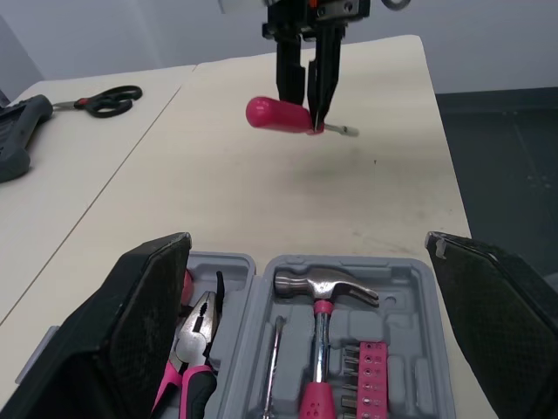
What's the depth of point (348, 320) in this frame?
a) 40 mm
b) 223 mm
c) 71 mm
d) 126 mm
b
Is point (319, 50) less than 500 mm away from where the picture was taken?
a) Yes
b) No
a
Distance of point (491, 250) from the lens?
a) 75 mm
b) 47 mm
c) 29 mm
a
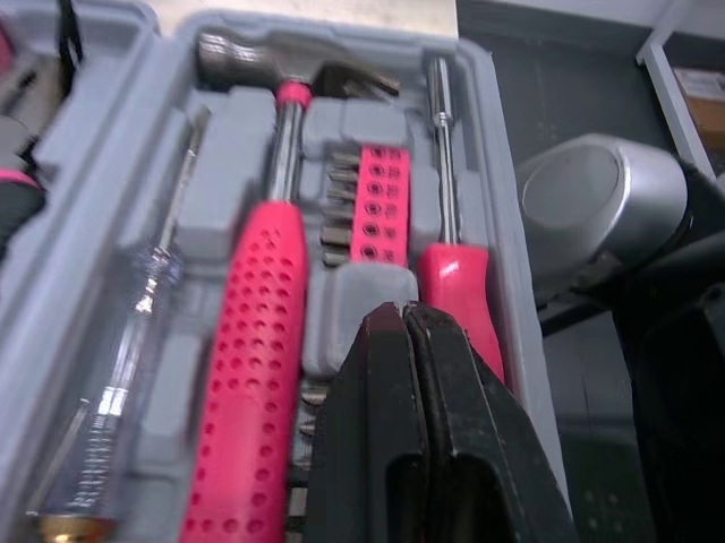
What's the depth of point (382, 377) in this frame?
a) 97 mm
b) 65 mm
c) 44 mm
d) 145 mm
b
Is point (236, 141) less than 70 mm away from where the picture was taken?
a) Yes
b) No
b
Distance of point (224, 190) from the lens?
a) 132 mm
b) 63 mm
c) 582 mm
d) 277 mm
a
